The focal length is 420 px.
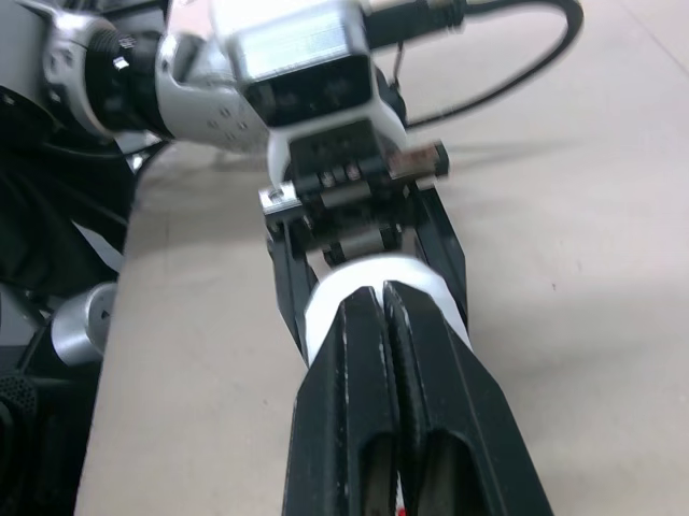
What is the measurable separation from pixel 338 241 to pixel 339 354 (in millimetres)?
111

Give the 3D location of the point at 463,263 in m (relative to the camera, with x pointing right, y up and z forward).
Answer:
(0.040, -0.002, 0.146)

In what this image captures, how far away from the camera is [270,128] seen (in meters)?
0.148

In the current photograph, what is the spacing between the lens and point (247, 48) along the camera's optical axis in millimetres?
120

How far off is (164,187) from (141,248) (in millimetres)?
52

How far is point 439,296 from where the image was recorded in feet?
0.373

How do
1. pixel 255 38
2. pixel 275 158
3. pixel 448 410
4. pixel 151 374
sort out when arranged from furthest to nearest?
pixel 151 374 → pixel 275 158 → pixel 255 38 → pixel 448 410

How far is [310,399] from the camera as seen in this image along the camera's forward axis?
6.4cm

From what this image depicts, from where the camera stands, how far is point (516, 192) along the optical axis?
0.775 ft

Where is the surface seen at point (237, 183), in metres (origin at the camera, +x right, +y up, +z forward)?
(-0.075, 0.051, 0.291)

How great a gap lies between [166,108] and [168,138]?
23 mm

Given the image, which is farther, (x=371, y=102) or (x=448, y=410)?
(x=371, y=102)

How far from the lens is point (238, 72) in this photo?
0.400 feet

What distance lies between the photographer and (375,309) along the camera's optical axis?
7.8cm

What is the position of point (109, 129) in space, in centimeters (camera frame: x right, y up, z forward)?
(-13.9, 7.5, 24.8)

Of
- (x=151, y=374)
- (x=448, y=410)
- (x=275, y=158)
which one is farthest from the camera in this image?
(x=151, y=374)

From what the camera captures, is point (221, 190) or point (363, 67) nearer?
point (363, 67)

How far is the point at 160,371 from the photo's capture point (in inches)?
8.96

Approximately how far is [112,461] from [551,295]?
225 millimetres

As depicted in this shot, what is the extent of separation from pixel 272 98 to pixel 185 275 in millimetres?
163

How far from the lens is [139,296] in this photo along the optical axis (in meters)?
0.252

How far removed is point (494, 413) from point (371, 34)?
11.8 centimetres

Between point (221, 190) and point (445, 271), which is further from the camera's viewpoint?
point (221, 190)
